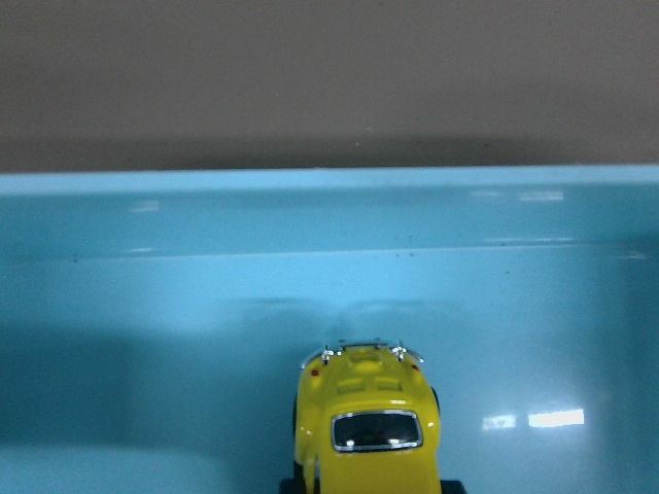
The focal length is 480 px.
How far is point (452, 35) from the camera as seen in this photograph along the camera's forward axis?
21.6 cm

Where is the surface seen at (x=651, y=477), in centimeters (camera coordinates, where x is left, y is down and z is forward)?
(-13.9, 10.0, 20.4)

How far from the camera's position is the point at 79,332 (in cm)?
19.0

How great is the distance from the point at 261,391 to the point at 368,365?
0.227 ft

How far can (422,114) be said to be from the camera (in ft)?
0.695

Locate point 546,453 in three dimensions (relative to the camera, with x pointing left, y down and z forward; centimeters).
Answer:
(-9.2, 8.8, 20.1)

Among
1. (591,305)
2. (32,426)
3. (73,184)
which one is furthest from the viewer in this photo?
(591,305)

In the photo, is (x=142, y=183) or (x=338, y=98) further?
(x=338, y=98)

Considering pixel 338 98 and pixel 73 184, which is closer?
pixel 73 184

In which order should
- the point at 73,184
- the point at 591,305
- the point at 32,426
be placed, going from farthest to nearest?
the point at 591,305 → the point at 32,426 → the point at 73,184

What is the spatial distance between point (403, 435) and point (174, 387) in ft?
0.342

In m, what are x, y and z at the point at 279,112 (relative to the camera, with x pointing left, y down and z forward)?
(0.022, -0.058, 0.206)

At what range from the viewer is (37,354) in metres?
0.188

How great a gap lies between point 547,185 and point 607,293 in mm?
125

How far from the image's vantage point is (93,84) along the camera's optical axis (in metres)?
0.201

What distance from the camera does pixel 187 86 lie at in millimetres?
203

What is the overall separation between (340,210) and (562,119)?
14.4cm

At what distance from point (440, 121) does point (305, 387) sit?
0.432ft

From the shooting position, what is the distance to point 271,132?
0.205m

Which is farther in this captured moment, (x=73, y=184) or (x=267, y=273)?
(x=267, y=273)

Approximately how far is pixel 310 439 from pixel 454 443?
0.297 ft

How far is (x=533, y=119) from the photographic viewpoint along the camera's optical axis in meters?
0.216

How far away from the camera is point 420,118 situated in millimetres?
212
